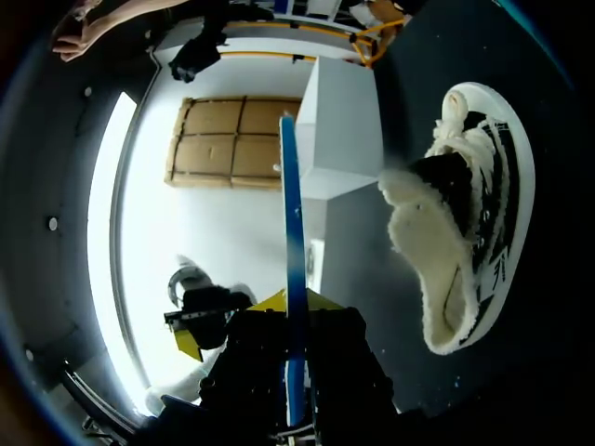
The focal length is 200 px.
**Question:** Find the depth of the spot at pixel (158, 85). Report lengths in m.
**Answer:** I'd say 1.433 metres.

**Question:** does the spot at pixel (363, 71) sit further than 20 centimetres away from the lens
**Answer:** Yes

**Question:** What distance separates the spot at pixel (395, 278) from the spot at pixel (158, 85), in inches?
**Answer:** ~105.4 inches

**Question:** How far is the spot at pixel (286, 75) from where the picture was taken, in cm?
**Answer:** The depth is 149.9 centimetres.

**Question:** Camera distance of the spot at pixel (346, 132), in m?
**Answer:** It's about 0.335 metres away.

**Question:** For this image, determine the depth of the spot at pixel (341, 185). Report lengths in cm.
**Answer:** 45.0 centimetres from the camera.

